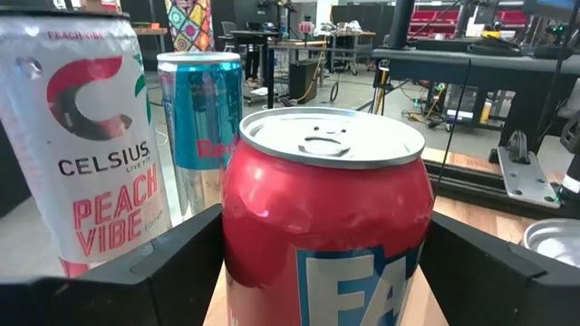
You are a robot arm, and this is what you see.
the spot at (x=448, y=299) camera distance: 3.3 inches.
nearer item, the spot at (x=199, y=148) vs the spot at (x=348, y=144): The spot at (x=348, y=144).
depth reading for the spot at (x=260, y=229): 2.8 inches.
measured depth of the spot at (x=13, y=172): 71.2 inches.
